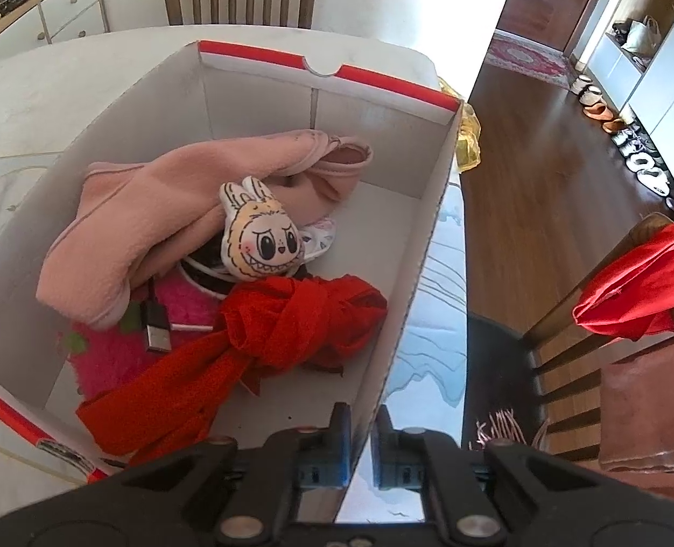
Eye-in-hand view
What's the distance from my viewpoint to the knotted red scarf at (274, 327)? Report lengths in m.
0.184 m
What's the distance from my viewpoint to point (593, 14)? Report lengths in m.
1.967 m
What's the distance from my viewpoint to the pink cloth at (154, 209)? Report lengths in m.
0.178 m
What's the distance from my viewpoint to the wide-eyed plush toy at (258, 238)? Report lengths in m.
0.197 m
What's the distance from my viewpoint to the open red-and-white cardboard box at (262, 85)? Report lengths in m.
0.283 m
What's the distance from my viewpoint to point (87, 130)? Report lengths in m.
0.202 m
